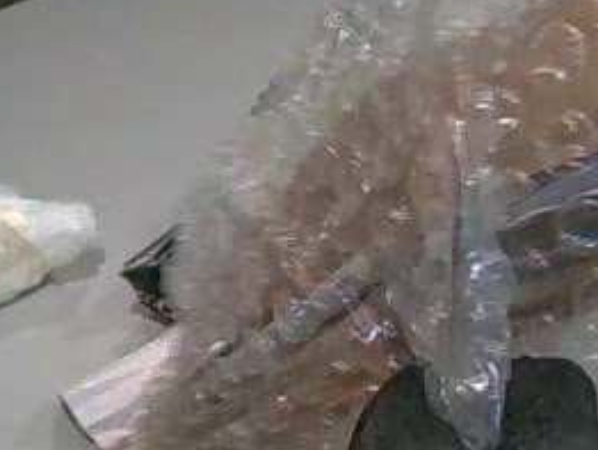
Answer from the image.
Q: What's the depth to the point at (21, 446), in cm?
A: 28.9 centimetres
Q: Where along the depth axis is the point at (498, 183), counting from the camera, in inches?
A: 3.9 inches
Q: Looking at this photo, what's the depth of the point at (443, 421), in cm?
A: 8.5 centimetres
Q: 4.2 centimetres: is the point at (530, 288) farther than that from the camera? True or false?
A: true
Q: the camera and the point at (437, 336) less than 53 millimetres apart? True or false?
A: false
